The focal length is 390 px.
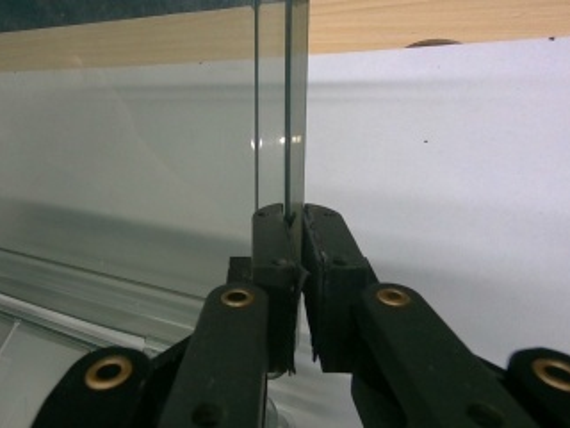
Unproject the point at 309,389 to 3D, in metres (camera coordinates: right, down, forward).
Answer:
(0.008, 0.063, 0.139)

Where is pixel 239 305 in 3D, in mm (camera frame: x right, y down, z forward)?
(-8, 17, 70)

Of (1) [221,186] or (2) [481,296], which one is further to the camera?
(1) [221,186]

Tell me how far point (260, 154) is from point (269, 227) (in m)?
0.074

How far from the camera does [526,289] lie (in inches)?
5.52

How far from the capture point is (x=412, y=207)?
0.167 metres

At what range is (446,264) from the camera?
151 mm

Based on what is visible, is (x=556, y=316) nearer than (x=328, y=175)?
Yes

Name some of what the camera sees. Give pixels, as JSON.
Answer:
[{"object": "lid", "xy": [105, 150]}]

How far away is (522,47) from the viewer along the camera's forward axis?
0.196m

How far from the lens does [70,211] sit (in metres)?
0.170

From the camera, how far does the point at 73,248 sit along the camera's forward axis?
172 millimetres

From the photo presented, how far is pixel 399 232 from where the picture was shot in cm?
16.2

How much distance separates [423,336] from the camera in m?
0.063

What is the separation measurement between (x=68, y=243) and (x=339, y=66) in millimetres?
171

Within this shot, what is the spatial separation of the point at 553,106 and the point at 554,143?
0.82 inches

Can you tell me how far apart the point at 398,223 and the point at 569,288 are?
61mm

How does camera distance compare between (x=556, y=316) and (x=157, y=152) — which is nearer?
(x=556, y=316)
